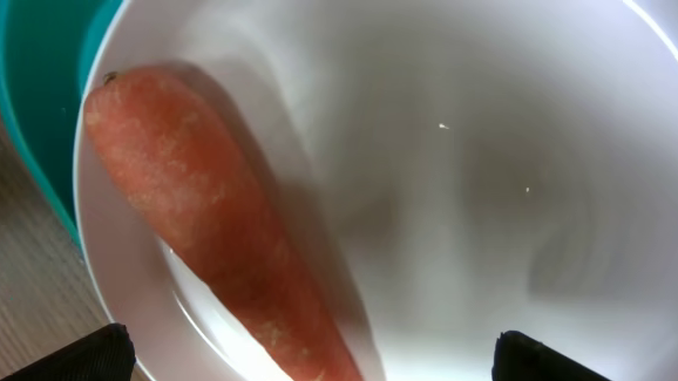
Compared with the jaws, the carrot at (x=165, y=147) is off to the left.
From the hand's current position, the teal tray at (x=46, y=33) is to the left.
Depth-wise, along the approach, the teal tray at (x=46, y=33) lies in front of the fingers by 5 cm.
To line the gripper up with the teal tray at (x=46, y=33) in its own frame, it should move 8 cm left and 7 cm up.
